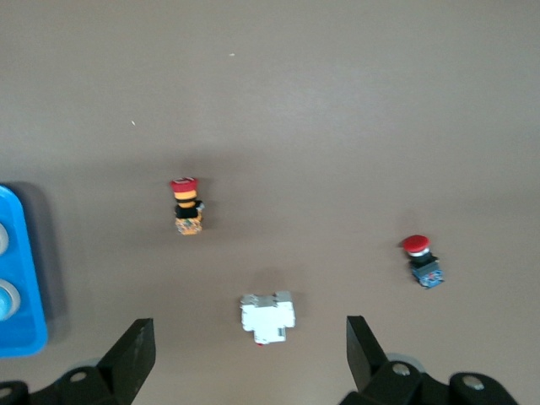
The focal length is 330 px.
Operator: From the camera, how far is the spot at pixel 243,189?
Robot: Approximately 48.2 centimeters.
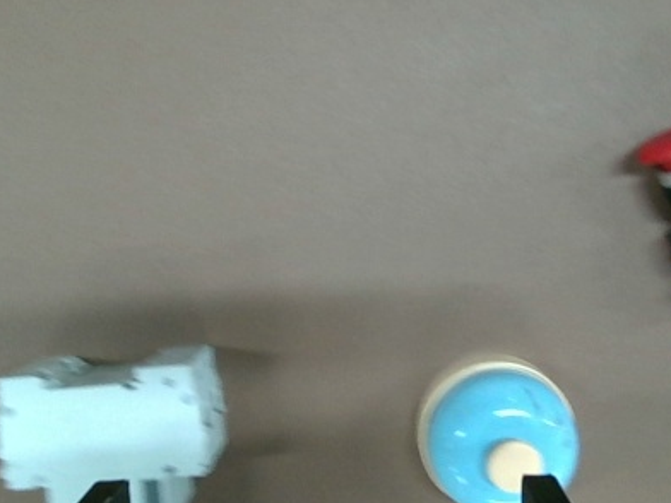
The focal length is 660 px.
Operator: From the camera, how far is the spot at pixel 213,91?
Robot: Approximately 27.1 centimeters.
